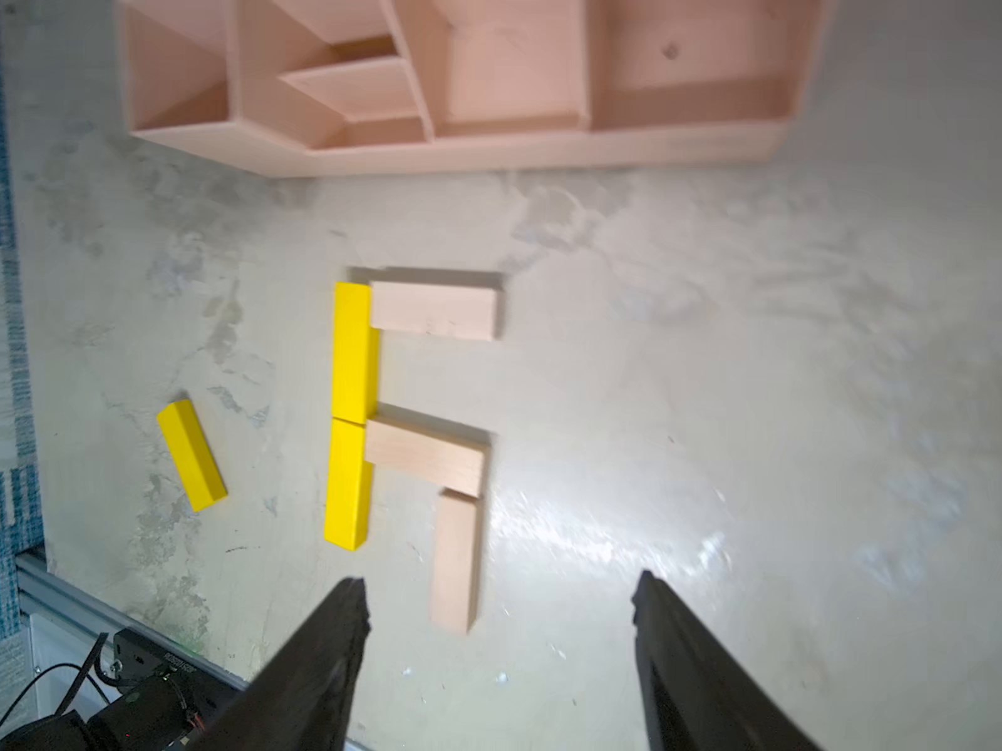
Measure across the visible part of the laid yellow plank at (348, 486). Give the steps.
True size: about 9.1 cm
Edge pixels: (344, 547), (353, 423)
Size in pixels = sqrt((353 - 344)^2 + (547 - 423)^2) = 124 px
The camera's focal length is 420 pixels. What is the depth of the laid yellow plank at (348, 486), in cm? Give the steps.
Depth = focal length * true size / size in pixels = 420 * 9.1 / 124 = 30.8 cm
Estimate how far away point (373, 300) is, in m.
0.283
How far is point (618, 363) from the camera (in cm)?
24.2
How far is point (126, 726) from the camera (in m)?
0.378
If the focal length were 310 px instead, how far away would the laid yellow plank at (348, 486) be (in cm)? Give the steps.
Depth = focal length * true size / size in pixels = 310 * 9.1 / 124 = 22.8 cm
